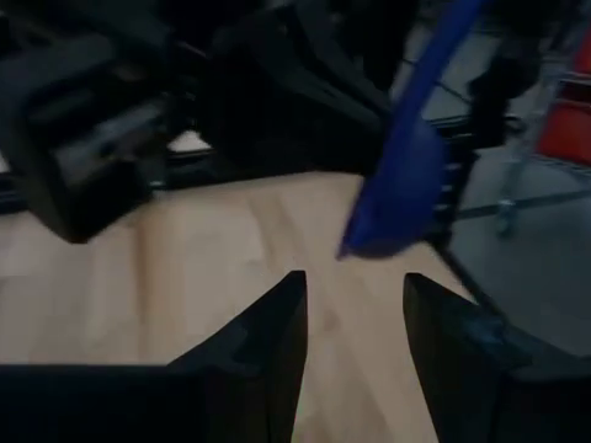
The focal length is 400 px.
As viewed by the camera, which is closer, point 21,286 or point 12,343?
point 12,343

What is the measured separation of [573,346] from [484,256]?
507 millimetres

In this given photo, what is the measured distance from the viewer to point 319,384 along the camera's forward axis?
354 millimetres

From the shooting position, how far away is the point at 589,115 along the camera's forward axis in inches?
62.46

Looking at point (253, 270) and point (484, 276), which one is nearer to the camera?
point (253, 270)

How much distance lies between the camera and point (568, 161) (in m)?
1.696

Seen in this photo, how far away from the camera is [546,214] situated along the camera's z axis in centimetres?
200.6

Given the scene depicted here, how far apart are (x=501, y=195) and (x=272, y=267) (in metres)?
2.051

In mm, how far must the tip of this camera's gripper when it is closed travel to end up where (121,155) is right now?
88

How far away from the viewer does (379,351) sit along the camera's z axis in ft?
1.249

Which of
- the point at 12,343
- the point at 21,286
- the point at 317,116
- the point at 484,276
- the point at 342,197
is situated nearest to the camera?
the point at 317,116

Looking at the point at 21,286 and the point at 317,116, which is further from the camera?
the point at 21,286

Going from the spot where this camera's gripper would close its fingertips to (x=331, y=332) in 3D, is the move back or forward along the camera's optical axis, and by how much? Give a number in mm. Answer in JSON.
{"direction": "forward", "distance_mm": 289}

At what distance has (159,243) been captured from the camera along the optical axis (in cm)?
50.1

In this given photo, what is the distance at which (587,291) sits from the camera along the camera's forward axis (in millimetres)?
1578

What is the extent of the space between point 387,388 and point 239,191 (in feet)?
1.156

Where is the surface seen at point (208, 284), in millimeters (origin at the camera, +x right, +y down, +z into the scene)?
(-95, 70, 447)

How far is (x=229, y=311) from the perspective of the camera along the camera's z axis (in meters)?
0.417

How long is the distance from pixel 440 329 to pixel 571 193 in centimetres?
263.4

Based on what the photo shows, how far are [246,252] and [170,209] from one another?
140 millimetres

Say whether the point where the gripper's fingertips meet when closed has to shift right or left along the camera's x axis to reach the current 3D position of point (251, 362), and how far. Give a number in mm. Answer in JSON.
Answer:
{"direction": "left", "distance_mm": 25}

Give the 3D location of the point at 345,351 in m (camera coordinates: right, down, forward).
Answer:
(0.048, 0.125, 0.381)

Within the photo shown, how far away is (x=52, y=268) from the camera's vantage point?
18.29 inches

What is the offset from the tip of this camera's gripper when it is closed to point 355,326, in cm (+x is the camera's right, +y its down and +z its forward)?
(4.3, 8.8, 29.6)

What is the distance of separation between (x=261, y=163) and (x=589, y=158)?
1976mm

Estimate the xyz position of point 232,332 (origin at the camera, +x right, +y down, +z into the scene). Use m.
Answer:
(-0.011, 0.020, 0.071)

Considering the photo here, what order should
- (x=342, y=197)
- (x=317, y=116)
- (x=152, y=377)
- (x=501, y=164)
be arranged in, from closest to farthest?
(x=152, y=377) < (x=317, y=116) < (x=342, y=197) < (x=501, y=164)
